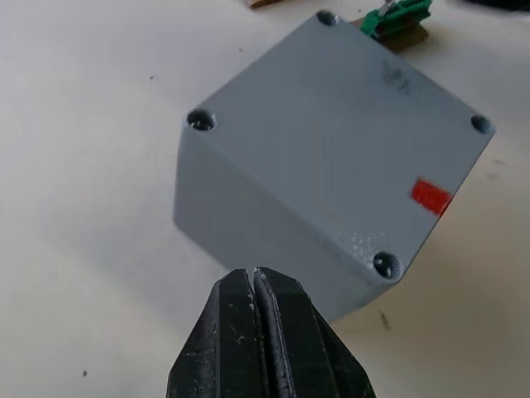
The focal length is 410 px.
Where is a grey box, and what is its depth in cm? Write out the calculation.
Position in the image: (305, 158)
Opposite edges: (213, 94), (425, 238)
Span in the image = √((425 − 213)² + (238 − 94)²) = 256 px
True span ≈ 7.2 cm
Distance from the camera = focal length × true span / span in the image = 410 × 7.2 / 256 = 11.5 cm
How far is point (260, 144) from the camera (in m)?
0.113
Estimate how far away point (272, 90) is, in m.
0.122
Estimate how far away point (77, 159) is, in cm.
16.3
